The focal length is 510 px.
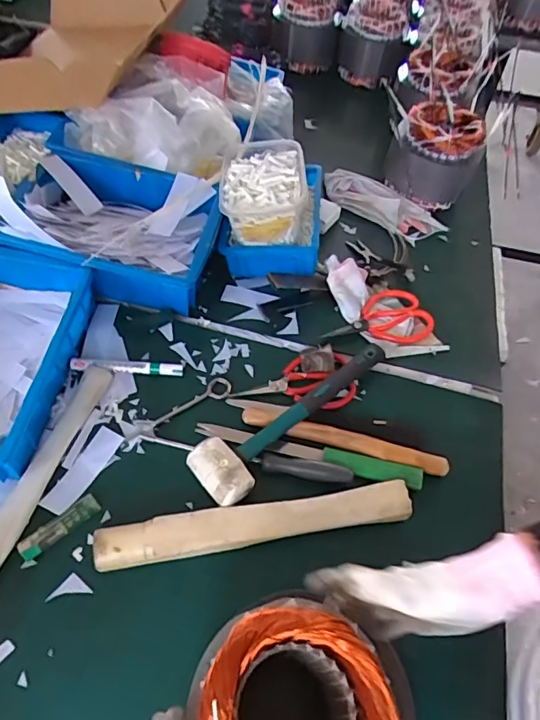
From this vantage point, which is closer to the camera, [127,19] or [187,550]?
[187,550]

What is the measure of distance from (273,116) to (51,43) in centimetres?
40.8

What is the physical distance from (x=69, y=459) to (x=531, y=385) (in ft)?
4.760

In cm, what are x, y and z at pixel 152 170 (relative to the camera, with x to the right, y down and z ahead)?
(-16.9, -27.2, 73.8)

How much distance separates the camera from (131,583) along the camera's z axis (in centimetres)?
51.5

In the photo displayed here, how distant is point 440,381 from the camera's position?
690 millimetres

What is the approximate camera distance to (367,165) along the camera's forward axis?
1231 millimetres

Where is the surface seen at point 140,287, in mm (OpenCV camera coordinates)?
(-169, -94, 666)

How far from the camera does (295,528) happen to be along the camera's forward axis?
1.774 feet

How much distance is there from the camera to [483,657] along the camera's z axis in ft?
1.714

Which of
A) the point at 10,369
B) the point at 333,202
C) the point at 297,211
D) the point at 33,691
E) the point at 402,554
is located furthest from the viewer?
the point at 333,202

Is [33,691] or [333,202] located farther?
[333,202]

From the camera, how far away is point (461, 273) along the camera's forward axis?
0.825 m

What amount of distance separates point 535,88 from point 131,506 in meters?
2.319

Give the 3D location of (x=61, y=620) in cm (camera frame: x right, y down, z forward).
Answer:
(-20.1, 25.1, 49.5)

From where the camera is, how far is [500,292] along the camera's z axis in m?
1.193

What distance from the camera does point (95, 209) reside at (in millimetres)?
742

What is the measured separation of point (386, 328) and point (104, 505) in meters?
0.431

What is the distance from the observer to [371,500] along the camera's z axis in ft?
1.831

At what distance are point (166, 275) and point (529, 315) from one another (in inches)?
58.81

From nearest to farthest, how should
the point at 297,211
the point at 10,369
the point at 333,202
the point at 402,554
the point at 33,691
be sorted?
the point at 33,691
the point at 402,554
the point at 10,369
the point at 297,211
the point at 333,202

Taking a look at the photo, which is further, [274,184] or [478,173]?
[478,173]

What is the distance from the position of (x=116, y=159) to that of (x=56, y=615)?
58.0 centimetres
